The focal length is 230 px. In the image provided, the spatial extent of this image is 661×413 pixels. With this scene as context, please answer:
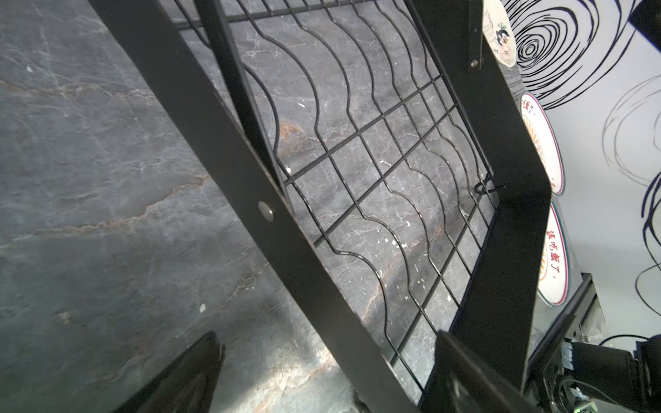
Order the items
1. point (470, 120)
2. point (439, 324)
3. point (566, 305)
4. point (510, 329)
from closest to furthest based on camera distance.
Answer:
point (510, 329) < point (439, 324) < point (470, 120) < point (566, 305)

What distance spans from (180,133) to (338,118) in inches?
4.42

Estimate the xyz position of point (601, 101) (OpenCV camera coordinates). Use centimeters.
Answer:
(56.9, -21.0, 48.3)

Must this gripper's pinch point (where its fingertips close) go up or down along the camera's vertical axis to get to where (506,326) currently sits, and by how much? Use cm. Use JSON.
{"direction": "down", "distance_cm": 3.7}

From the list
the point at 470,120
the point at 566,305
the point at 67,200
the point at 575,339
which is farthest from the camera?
the point at 566,305

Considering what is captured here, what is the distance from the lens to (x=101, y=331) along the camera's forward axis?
3.89 inches

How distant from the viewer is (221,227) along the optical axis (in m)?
0.13

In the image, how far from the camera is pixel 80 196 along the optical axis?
0.339 ft

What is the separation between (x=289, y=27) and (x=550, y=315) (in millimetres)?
519

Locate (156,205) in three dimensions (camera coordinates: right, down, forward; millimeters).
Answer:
(-87, -2, 117)

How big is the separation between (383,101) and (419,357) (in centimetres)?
21.7

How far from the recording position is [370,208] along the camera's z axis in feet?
0.63

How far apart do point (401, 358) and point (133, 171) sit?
0.688 feet

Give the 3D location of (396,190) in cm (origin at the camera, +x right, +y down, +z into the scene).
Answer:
(6.3, -1.6, 21.3)

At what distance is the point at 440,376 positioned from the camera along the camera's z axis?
91mm

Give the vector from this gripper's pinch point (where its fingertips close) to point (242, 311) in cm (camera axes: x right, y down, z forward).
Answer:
(-4.7, 0.3, 3.5)

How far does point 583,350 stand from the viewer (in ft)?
1.05

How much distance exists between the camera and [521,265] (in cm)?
22.2

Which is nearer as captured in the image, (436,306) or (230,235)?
(230,235)

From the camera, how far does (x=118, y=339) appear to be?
0.10m

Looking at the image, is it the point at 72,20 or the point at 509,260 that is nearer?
the point at 72,20

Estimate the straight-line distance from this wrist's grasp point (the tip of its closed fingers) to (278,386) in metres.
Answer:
0.06

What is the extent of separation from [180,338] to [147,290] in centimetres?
2.7

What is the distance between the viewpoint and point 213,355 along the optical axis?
9.1 cm

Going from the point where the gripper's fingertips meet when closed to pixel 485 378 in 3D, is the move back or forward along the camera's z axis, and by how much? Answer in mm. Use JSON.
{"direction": "back", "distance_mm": 27}

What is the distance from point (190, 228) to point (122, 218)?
0.03m

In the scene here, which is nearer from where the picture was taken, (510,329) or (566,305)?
(510,329)
